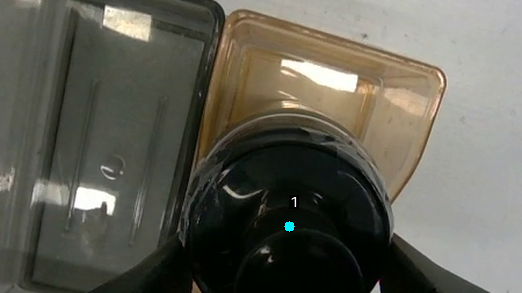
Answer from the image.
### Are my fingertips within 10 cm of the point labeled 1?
yes

